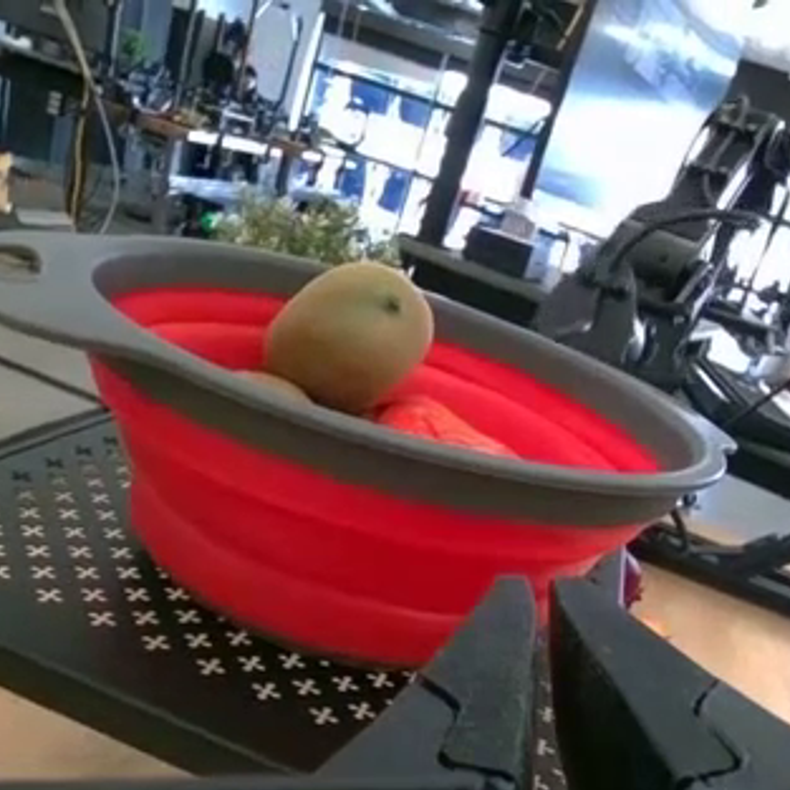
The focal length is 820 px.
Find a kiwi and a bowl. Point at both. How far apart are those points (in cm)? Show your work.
Kiwi: pixel (349, 329), depth ≈ 26.7 cm
Bowl: pixel (339, 528), depth ≈ 18.2 cm
Gap in the image plane ≈ 5.9 cm
Depth gap = 26.7 - 18.2 = 8.5 cm
Distance = √(gap in the image plane² + depth gap²) = √(5.9² + 8.5²) = 10.3 cm
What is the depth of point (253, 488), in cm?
18.1
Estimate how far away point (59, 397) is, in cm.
298.9
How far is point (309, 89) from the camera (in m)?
4.560
